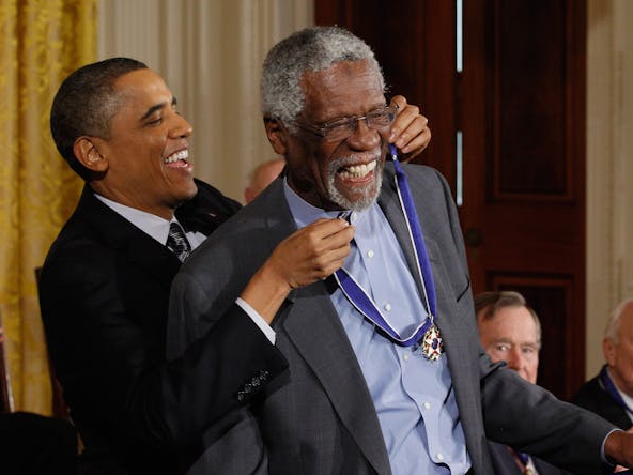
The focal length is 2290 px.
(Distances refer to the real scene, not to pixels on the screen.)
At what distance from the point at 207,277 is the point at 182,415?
0.81 feet

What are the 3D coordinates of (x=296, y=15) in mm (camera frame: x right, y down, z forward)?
(-105, -1182, 12191)

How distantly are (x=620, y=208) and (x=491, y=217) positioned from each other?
2.45 feet

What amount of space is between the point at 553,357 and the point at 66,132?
22.9ft

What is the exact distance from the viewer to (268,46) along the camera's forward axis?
11.9 metres

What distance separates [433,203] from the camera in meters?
4.40

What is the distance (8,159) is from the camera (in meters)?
10.6

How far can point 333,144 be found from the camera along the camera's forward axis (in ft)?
13.2

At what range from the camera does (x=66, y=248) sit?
15.5ft

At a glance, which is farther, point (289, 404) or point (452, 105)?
point (452, 105)

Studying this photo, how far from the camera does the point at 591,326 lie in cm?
1160

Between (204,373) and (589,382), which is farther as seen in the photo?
(589,382)

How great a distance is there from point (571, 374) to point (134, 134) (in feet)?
23.0

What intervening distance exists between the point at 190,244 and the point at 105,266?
1.59 feet

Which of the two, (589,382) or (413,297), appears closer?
(413,297)

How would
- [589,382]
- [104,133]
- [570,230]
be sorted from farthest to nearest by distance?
[570,230]
[589,382]
[104,133]

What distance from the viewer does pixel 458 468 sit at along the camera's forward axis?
160 inches

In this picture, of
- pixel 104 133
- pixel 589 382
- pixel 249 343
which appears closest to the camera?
pixel 249 343

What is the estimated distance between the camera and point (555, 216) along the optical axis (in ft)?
38.5

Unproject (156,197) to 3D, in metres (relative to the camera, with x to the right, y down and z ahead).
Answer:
(-0.35, -0.09, 4.97)

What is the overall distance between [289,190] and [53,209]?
6615mm

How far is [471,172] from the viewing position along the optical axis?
11.9 m

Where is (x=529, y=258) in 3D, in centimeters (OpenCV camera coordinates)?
(110, 11, 1181)
